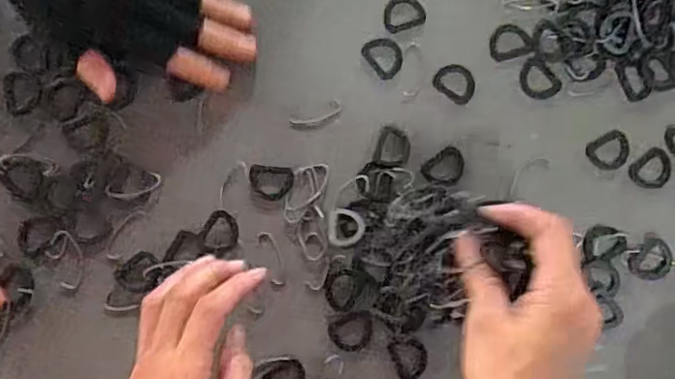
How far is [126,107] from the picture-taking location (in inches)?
16.18

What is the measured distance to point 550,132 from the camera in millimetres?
420

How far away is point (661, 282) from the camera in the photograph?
1.340ft

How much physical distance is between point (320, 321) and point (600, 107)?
0.24m

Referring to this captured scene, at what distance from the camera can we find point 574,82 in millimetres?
421

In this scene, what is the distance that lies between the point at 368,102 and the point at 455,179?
0.08 m

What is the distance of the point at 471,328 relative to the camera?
0.30 m

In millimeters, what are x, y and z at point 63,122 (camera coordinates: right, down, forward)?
(-184, -45, 414)

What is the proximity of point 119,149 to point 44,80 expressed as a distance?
0.07 m

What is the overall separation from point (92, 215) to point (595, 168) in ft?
1.13

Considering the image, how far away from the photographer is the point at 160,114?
412 millimetres

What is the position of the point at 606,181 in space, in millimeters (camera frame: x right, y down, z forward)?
(187, -5, 417)

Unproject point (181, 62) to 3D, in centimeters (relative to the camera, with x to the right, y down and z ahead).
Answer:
(-10.4, -8.5, 41.0)

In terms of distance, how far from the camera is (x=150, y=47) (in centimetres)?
40.9

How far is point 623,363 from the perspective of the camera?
40.5 centimetres

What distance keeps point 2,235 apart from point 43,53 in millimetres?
123

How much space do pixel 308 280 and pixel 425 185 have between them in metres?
0.10

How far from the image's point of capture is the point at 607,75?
42.0 centimetres
